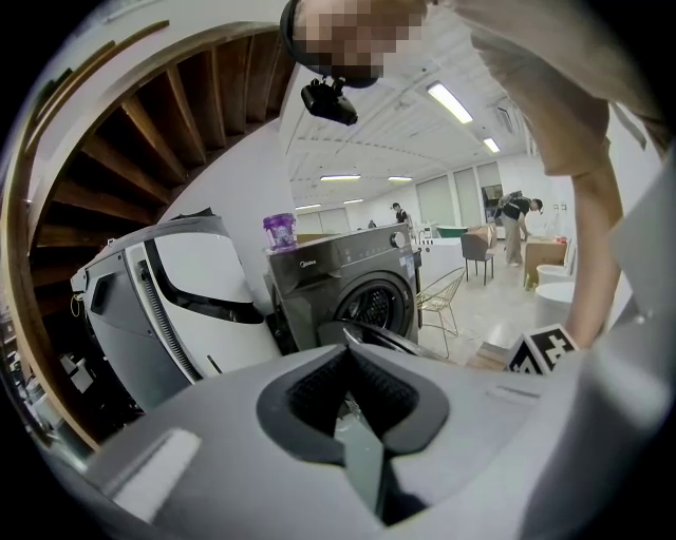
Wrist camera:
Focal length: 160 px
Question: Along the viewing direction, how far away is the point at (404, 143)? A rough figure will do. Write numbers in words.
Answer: Two thousand seven hundred forty-eight millimetres

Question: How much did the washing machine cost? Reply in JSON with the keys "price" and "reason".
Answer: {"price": null, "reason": "The photo does not show what the washing machine cost, so I can't tell."}

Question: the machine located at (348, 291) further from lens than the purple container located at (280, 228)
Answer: No

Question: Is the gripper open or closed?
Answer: It looks partly open.

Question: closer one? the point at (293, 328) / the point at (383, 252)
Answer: The point at (293, 328)

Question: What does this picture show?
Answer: A fisheye view from a gripper shows a dark front-loading washing machine beside a large grey and white machine and a wooden staircase, in a bright room where people are working in the background.

